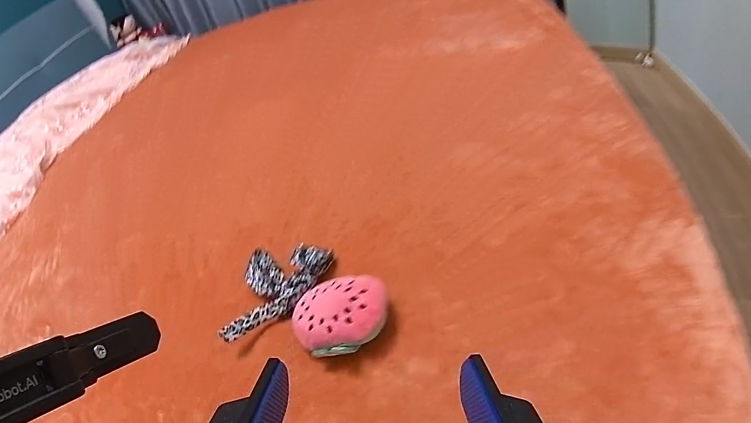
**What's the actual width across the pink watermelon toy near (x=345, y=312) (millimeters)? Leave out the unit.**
71

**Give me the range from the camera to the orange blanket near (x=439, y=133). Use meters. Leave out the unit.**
0.428

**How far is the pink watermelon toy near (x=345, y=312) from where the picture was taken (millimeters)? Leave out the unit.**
266

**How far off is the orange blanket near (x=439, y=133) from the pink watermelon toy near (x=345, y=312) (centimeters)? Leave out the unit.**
26.6

